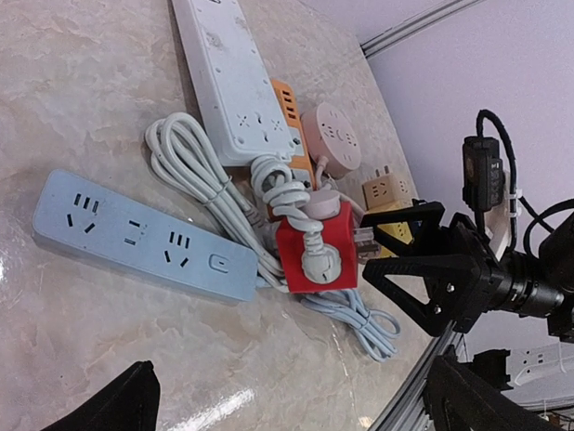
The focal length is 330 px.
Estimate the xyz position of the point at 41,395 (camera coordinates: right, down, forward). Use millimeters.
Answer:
(-152, 110, 141)

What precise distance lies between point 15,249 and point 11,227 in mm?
15

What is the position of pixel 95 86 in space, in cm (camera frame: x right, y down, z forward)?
(-15.7, -10.5, 22.3)

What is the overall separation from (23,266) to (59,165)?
75 mm

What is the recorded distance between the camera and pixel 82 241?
0.168 meters

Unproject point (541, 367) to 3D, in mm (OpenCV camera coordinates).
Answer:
(435, 258, 398)

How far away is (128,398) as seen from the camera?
2.93 inches

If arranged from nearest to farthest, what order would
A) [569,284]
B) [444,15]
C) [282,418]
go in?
[569,284]
[282,418]
[444,15]

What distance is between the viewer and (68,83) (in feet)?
0.672

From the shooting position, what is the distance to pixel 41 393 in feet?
0.463

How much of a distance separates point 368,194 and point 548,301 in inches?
11.98

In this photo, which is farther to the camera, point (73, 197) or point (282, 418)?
point (282, 418)

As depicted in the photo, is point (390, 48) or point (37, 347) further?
point (390, 48)

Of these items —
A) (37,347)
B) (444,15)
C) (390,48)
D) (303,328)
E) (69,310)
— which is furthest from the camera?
(390,48)

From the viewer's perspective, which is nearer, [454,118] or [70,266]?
[70,266]

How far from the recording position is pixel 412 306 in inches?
8.92

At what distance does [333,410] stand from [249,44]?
40.9 cm

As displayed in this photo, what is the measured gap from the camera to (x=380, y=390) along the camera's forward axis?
0.392 m

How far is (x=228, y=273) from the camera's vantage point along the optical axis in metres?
0.242

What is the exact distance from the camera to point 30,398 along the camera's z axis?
134mm

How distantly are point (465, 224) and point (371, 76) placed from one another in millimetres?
533

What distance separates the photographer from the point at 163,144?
0.739 feet

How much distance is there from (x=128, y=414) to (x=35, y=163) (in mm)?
188
